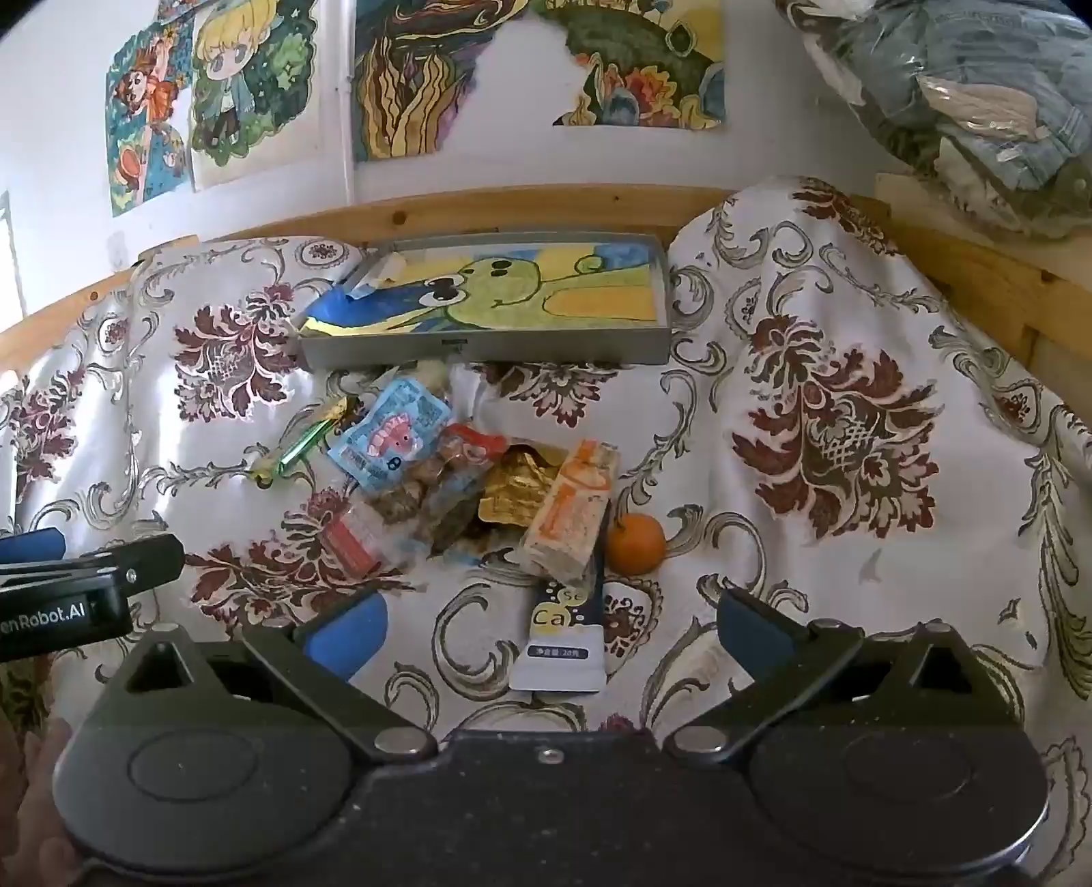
A person stands opposite the camera, facing it. Is 'reach right from the blue packet seen at (x=388, y=437)' the right advice for getting the orange-and-white bar? Format: JSON
Answer:
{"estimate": "no"}
After rotating the picture half a turn, is the blue packet seen at (x=388, y=437) on the right or left of the orange-and-white bar? Format: JSON
Answer:
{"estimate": "right"}
